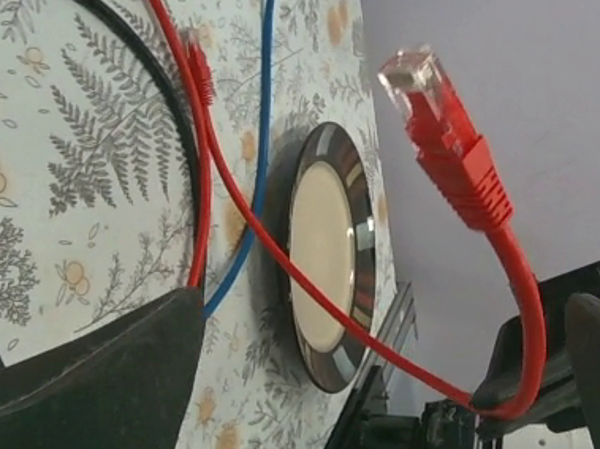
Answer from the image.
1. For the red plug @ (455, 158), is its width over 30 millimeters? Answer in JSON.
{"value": false}
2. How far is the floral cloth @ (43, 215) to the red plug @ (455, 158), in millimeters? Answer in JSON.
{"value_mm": 199}
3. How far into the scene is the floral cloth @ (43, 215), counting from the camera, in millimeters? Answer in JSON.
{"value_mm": 250}
